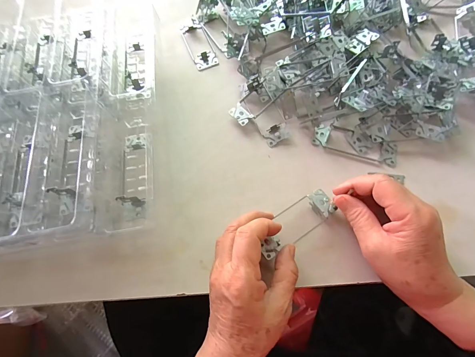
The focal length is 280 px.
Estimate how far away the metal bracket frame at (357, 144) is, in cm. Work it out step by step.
Endpoints: (314, 128), (397, 152)
True size ≈ 11.1 cm
Size in pixels = √((397 − 314)² + (152 − 128)²) = 86 px
Distance = focal length × true size / size in pixels = 280 × 11.1 / 86 = 36.1 cm
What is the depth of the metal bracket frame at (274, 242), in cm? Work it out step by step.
Endpoints: (261, 252), (331, 200)
True size ≈ 10.0 cm
Size in pixels = √((331 − 261)² + (252 − 200)²) = 87 px
Distance = focal length × true size / size in pixels = 280 × 10.0 / 87 = 32.2 cm
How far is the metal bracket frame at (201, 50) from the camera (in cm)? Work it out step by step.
Endpoints: (190, 24), (209, 68)
True size ≈ 7.6 cm
Size in pixels = √((209 − 190)² + (68 − 24)²) = 48 px
Distance = focal length × true size / size in pixels = 280 × 7.6 / 48 = 44.3 cm
